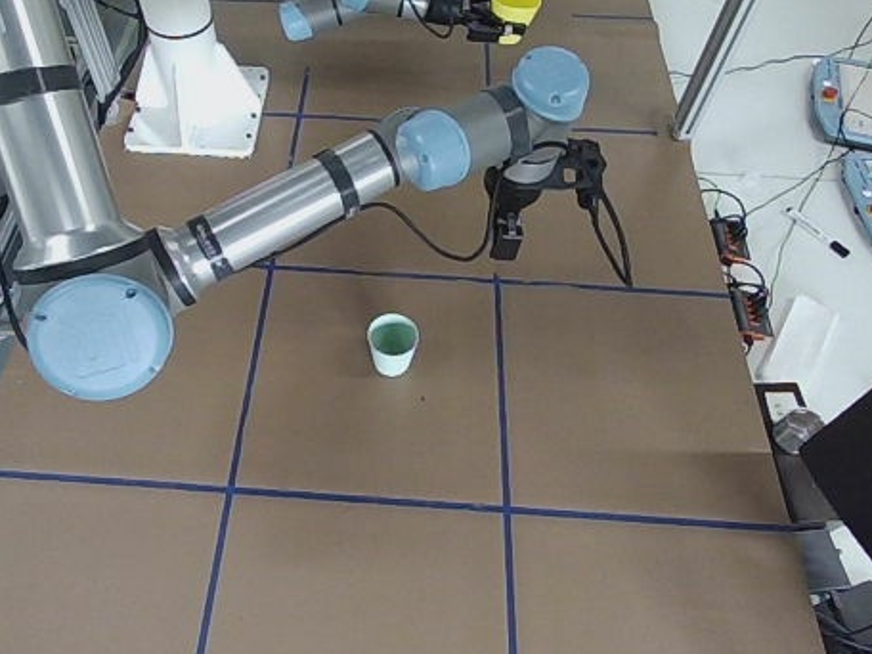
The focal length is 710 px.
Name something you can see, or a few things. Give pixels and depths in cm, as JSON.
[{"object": "metal cup", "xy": [796, 425], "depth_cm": 109.8}, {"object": "orange black connector block", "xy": [748, 289], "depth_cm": 129.5}]
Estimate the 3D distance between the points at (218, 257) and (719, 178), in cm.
120.6
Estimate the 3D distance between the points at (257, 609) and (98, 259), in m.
0.56
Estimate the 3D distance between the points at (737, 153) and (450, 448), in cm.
102.0
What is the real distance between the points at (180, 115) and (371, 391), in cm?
67.9
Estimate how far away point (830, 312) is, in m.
1.31
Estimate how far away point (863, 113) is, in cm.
176.8
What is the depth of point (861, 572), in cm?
105.2
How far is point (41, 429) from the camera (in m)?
1.08
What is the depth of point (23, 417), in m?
1.09
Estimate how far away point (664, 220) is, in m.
1.32
